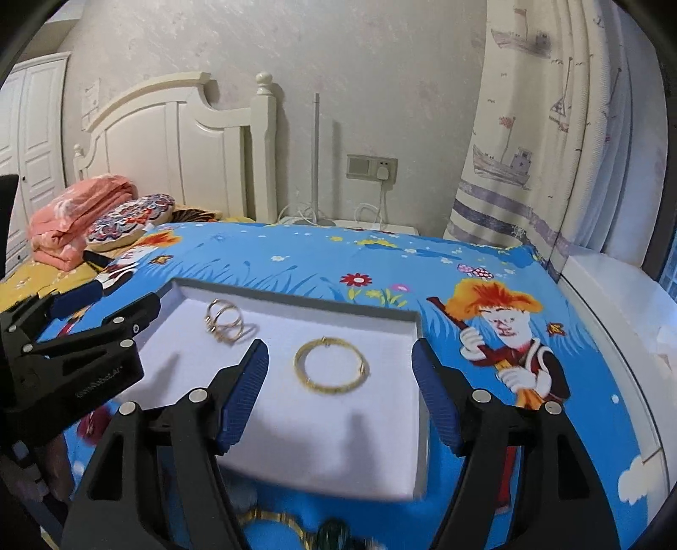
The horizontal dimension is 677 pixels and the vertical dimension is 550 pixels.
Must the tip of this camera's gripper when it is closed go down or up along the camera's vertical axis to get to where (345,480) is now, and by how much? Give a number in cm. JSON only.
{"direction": "down", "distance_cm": 9.8}

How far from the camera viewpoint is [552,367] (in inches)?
8.26

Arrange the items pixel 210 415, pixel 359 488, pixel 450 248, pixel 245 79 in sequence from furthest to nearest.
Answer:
pixel 245 79
pixel 450 248
pixel 359 488
pixel 210 415

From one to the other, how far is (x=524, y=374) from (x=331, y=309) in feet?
0.714

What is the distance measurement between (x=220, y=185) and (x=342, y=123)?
530 mm

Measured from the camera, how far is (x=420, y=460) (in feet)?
0.427

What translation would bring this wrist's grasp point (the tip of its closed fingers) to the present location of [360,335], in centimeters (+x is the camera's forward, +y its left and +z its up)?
(12.4, -1.9, -1.9)

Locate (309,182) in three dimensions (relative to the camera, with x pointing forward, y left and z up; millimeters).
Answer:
(912, 116, 357)

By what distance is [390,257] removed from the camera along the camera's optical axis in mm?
404

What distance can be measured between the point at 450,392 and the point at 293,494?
0.442 ft

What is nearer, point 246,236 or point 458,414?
point 458,414

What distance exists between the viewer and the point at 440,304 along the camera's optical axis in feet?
1.011

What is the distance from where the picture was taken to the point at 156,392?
176 mm

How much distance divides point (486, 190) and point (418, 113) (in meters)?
0.401

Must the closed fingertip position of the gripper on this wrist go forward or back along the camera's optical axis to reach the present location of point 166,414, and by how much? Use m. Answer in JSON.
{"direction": "back", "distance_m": 0.066}

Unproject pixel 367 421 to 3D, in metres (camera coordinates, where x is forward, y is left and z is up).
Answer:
(0.178, -0.020, -0.108)

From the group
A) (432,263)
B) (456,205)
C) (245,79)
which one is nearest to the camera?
(432,263)

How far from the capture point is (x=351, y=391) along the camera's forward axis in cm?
20.1

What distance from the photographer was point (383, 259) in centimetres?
39.7

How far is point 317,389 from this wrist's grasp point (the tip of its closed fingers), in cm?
9.0

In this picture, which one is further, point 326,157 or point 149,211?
point 326,157

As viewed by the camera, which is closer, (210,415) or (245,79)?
(210,415)

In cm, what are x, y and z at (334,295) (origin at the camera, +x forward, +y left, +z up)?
(31.7, 0.7, -1.9)

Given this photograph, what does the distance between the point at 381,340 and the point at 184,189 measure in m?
1.106

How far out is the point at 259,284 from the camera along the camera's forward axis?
1.081 ft

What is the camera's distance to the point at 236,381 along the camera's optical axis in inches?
3.14

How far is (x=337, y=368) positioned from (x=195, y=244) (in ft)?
1.127
